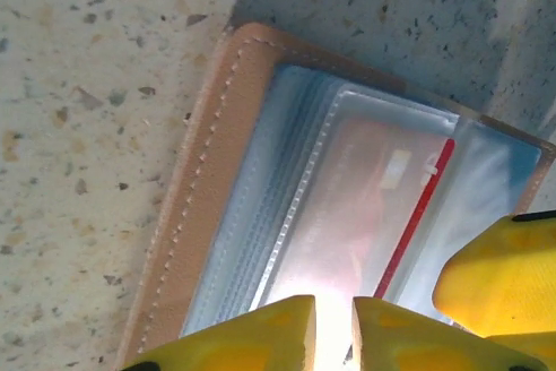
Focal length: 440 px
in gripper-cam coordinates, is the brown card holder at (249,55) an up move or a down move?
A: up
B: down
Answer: A
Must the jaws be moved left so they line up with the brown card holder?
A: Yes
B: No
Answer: A
